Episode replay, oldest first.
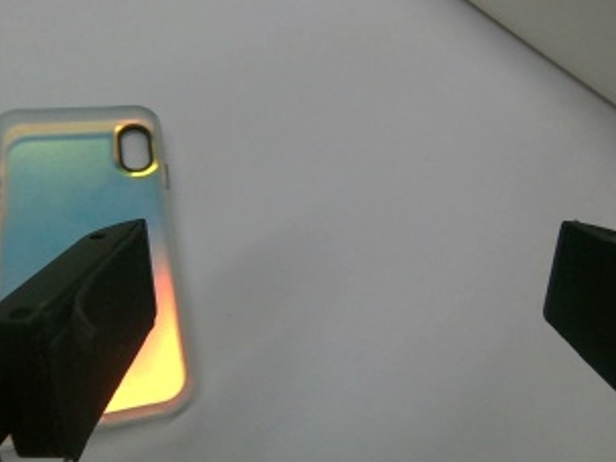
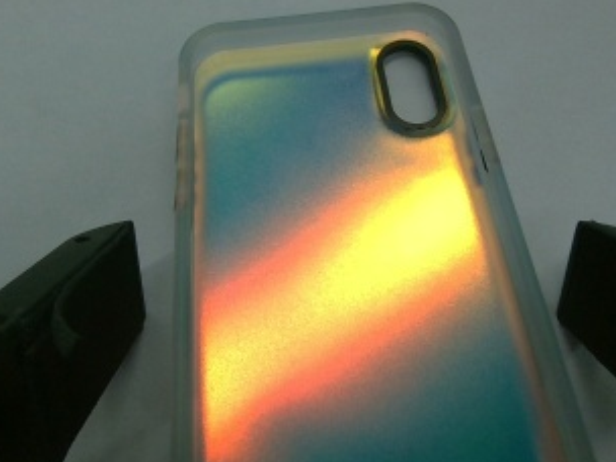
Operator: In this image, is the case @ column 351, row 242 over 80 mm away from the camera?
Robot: Yes.
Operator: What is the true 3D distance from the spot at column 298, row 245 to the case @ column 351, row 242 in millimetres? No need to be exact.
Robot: 12 mm.
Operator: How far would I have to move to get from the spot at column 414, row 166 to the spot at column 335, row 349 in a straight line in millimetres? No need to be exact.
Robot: 50 mm.
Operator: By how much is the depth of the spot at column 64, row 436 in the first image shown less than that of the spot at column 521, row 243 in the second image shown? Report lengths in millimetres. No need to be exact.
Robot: 41 mm.
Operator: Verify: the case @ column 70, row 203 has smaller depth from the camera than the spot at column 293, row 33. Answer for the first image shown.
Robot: Yes.
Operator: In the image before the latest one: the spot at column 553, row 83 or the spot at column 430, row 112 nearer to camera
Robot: The spot at column 430, row 112.
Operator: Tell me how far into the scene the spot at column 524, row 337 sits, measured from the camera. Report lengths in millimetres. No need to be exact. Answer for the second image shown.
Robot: 92 mm.
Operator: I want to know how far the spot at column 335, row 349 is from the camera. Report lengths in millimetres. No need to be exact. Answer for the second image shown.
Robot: 94 mm.
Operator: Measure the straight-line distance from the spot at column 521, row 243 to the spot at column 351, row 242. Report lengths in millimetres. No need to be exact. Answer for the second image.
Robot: 40 mm.
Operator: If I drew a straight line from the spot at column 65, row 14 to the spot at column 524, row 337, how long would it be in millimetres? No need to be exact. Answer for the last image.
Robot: 160 mm.
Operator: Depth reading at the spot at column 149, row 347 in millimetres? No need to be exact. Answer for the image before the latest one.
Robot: 172 mm.
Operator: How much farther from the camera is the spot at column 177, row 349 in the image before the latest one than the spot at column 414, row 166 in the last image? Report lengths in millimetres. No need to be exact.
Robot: 62 mm.
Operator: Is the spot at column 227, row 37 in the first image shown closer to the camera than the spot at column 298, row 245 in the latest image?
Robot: No.
